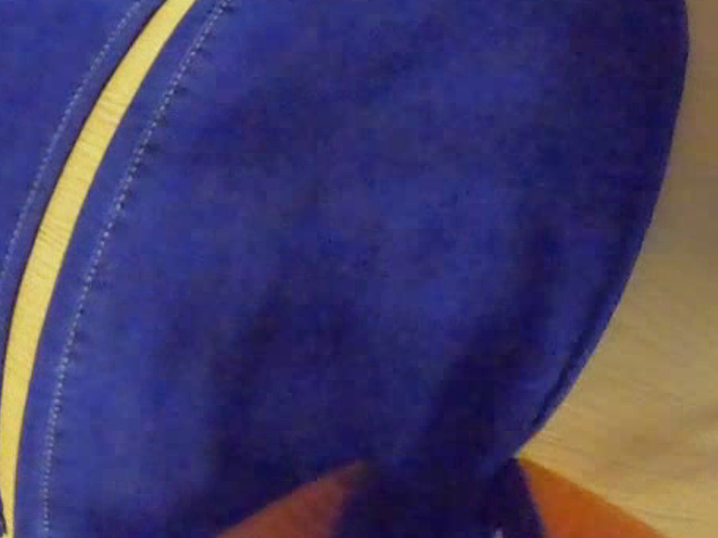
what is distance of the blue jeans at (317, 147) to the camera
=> about 13.6cm
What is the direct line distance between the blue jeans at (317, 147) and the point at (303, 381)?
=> about 7.2cm
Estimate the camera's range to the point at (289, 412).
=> about 13.3cm
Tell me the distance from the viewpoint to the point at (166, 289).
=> about 13.9cm
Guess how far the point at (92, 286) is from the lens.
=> about 14.4cm
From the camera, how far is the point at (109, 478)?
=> about 13.7cm
